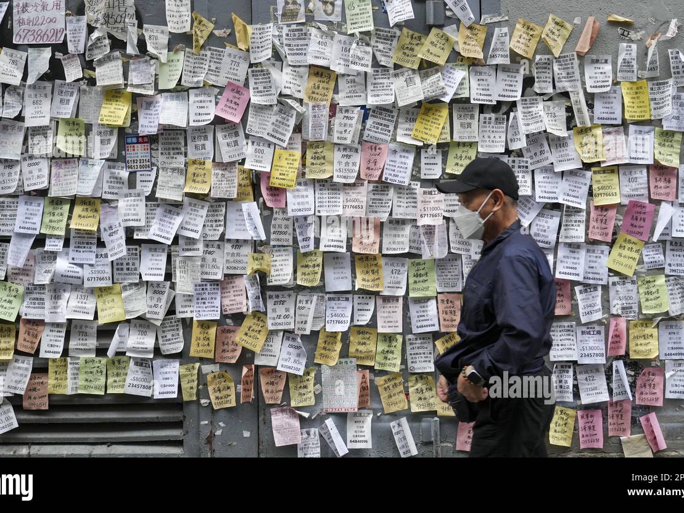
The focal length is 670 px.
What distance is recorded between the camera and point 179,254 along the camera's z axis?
4220mm

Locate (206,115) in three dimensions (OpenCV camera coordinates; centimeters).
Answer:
(-84, -87, 415)

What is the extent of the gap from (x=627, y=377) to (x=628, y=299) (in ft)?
1.64

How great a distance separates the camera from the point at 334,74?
13.6 feet

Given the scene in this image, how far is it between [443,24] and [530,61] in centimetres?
59

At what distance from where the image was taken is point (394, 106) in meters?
4.18

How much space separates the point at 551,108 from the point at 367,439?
238cm

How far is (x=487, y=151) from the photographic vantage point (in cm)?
418

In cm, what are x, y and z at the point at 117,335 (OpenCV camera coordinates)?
(-142, 50, 423)

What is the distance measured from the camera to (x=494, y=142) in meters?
4.17

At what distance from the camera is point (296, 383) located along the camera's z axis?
4257mm

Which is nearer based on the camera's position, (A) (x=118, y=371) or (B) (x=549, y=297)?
(B) (x=549, y=297)

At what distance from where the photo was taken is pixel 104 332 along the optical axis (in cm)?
430

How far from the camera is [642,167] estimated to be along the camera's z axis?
425cm

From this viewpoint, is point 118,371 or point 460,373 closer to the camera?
point 460,373

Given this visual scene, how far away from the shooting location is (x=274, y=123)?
4163 mm

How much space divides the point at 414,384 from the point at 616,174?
185cm

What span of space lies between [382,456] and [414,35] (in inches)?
104

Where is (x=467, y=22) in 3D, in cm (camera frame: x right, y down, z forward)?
(77, -144, 412)

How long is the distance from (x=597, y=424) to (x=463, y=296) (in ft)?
5.94
